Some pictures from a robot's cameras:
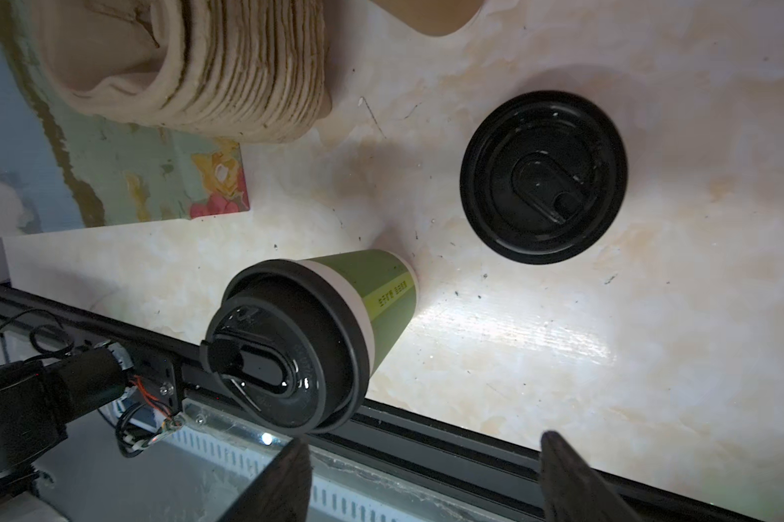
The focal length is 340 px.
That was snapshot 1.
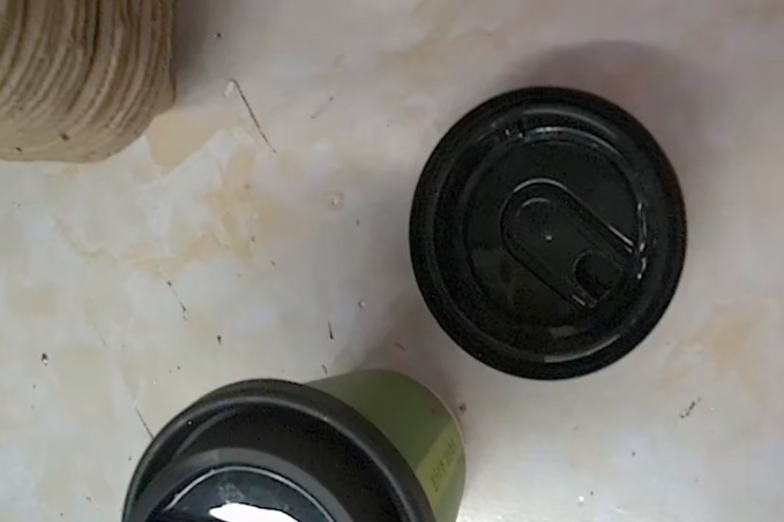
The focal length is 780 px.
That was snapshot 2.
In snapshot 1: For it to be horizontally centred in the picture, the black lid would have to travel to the left.
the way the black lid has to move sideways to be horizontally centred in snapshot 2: left.
